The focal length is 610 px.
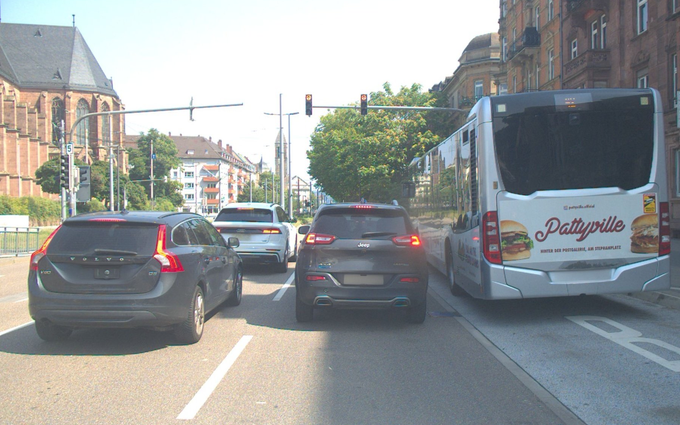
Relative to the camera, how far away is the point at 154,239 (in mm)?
6613

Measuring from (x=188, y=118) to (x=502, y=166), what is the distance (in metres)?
19.3

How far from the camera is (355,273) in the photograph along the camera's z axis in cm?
794

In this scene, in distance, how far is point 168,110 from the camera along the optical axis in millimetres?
24960

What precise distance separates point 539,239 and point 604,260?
35.7 inches

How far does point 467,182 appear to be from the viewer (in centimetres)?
939

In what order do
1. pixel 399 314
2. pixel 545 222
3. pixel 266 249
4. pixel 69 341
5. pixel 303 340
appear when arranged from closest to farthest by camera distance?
1. pixel 69 341
2. pixel 303 340
3. pixel 545 222
4. pixel 399 314
5. pixel 266 249

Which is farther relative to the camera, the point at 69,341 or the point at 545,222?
the point at 545,222

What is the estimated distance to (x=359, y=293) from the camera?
7757 mm

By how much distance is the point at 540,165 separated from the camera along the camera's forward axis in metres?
8.02

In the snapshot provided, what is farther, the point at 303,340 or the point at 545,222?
the point at 545,222

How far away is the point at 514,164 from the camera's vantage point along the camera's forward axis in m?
8.03

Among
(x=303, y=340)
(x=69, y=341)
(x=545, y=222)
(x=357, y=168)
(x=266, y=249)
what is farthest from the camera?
(x=357, y=168)

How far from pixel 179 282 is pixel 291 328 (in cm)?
197

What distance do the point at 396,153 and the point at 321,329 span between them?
200 ft

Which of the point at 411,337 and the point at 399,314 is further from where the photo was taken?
the point at 399,314

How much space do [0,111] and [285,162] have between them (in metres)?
41.5

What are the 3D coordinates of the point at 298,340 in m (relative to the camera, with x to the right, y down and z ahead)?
(-0.50, 1.48, 7.43)

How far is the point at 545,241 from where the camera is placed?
315 inches

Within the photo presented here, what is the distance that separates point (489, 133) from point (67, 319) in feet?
18.0

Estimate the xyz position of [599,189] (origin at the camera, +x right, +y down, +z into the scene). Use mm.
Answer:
(3433, -292, 7973)

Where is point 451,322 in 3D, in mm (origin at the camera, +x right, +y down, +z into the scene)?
(1567, 1480, 8570)

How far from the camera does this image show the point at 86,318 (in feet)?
21.0
